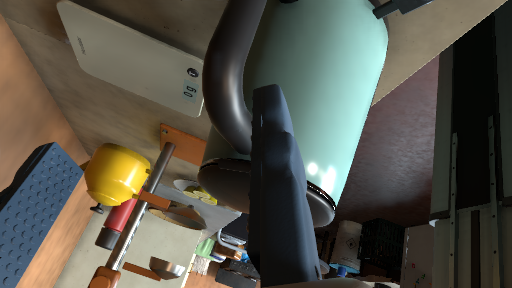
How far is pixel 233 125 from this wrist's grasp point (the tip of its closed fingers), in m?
0.056

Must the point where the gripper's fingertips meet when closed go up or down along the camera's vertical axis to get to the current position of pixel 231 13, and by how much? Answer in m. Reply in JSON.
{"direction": "up", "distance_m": 0.062}

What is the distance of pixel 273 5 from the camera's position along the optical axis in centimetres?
27.8

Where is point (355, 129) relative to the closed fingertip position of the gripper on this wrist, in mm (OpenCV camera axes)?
(80, 3, 123)

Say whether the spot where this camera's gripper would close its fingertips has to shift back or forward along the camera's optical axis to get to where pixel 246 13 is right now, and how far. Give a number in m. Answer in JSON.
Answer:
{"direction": "forward", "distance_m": 0.052}

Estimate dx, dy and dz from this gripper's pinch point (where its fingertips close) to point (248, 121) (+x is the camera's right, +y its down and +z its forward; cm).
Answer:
(-0.6, 0.1, 6.2)

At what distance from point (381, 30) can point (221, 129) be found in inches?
7.57

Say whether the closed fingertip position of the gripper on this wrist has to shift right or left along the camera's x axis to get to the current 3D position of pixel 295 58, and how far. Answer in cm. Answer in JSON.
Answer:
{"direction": "right", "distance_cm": 2.9}

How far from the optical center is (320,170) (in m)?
0.226

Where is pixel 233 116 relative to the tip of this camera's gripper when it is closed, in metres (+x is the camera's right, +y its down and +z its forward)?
(-0.015, -0.002, 0.050)

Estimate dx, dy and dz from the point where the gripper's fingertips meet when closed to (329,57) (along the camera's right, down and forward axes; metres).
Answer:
(0.057, -0.054, 0.114)

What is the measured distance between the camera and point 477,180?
59.5 cm

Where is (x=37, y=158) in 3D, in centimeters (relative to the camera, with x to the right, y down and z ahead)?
(-9.7, 0.6, 14.0)

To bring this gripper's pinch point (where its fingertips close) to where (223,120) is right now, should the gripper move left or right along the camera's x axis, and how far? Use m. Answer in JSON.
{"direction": "left", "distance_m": 0.021}

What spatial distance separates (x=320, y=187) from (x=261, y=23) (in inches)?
5.96

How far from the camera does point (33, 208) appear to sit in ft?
0.427

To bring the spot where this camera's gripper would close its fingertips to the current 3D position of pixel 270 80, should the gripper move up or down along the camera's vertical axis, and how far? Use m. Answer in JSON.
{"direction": "up", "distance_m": 0.034}

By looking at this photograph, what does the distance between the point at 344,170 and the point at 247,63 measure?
11.8 cm

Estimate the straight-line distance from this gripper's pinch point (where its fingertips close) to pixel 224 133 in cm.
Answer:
6.4

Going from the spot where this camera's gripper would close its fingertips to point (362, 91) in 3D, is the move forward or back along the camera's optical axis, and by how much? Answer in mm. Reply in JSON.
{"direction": "forward", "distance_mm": 129}
